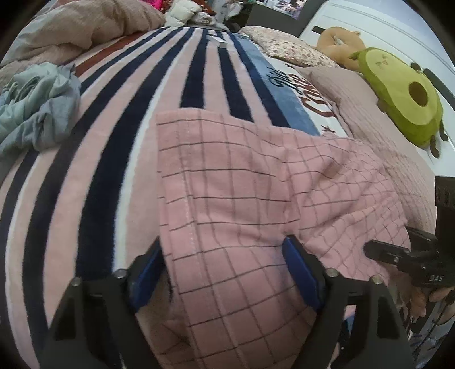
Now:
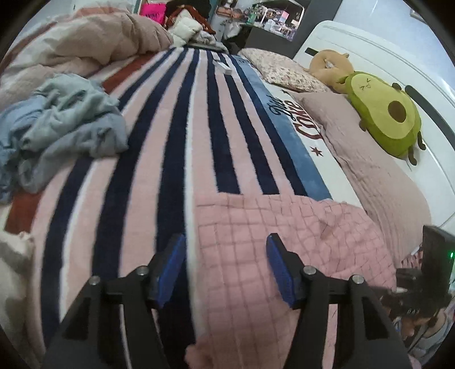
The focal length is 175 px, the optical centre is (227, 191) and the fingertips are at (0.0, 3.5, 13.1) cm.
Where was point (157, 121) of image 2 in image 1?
[117, 97]
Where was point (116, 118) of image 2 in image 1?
[59, 100]
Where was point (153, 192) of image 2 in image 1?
[83, 191]
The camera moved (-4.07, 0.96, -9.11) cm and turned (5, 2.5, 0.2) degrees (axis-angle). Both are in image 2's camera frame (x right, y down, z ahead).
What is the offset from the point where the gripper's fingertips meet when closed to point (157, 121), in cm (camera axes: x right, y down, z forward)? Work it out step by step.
Match in image 1: (117, 97)
Lens distortion: too large to triangulate
Estimated depth ≈ 28.5 cm
Right of the camera ≈ -12.8 cm
Down from the camera ≈ -13.0 cm
From the fingertips = (right, down, depth) − fingertips = (-12.8, -13.0, 28.5) − (0.0, 3.5, 13.1) = (-12.8, -16.5, 15.4) cm
Would the fingertips close on that exact spot? no
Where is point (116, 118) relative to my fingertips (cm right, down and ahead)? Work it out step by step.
Match in image 1: (59, 100)
Lens distortion: too large to triangulate
Estimated depth ≈ 20.2 cm
Right of the camera ≈ -16.2 cm
Down from the camera ≈ -10.7 cm
From the fingertips = (right, down, depth) − fingertips = (-16.2, -10.7, 20.2) − (0.0, 3.5, 13.1) = (-16.2, -14.2, 7.1) cm
Would the fingertips close on that exact spot? no
